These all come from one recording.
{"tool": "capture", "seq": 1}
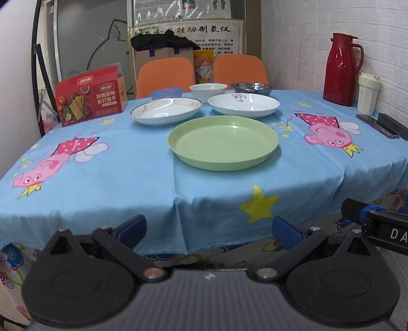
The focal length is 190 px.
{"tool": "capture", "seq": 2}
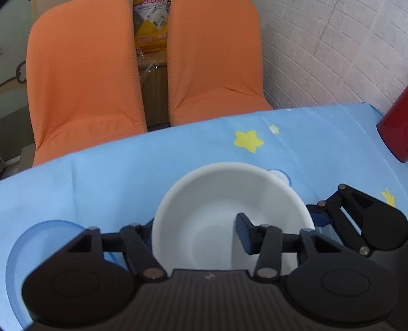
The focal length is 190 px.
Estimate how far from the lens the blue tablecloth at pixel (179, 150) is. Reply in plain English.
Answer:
Estimated at 21.0 centimetres.
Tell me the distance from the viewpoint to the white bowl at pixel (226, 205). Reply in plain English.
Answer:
Estimated at 15.4 centimetres.
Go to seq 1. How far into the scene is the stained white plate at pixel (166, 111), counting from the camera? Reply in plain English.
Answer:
49.6 centimetres.
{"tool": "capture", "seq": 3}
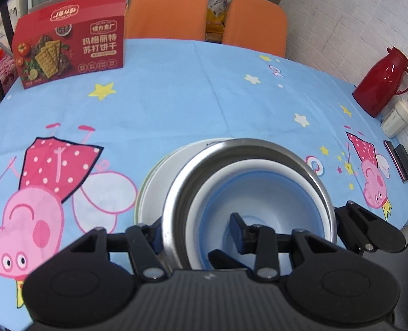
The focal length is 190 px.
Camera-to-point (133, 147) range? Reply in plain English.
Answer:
22.4 centimetres or so.
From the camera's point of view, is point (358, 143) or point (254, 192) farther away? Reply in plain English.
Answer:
It's point (358, 143).
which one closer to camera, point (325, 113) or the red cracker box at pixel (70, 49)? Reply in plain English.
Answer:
The red cracker box at pixel (70, 49), I think.
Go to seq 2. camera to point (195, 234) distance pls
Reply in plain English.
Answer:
About 14.6 centimetres from the camera.
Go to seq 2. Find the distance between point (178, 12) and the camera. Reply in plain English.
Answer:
It's 45.2 centimetres away.
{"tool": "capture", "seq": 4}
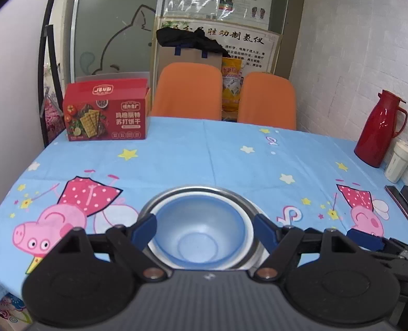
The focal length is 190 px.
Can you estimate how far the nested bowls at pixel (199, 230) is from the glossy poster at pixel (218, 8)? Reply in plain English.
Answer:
approx 150.9 centimetres
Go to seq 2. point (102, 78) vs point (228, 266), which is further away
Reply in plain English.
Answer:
Point (102, 78) is more distant.
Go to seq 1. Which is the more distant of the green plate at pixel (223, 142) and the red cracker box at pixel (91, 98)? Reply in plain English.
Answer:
The farther one is the red cracker box.
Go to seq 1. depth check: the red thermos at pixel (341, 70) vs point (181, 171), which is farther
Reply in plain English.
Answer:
The red thermos at pixel (341, 70) is farther.
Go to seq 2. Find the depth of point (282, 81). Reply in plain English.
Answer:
The depth is 76.4 centimetres.
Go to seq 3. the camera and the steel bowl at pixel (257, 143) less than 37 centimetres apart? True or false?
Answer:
True
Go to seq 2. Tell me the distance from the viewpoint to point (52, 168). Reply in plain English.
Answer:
About 17.0 centimetres from the camera.
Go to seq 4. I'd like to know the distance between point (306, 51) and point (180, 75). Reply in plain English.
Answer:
approx 95.6 centimetres
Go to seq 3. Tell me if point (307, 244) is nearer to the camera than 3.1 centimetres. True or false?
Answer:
False
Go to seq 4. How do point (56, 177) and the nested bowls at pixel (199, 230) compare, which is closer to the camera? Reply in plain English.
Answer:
It looks like the nested bowls at pixel (199, 230) is nearer.
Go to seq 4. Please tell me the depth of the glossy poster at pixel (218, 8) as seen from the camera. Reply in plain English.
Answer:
Depth: 107.7 centimetres.
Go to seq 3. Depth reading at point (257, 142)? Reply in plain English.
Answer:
Estimated at 15.1 centimetres.
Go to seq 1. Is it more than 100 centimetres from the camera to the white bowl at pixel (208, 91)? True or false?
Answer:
False
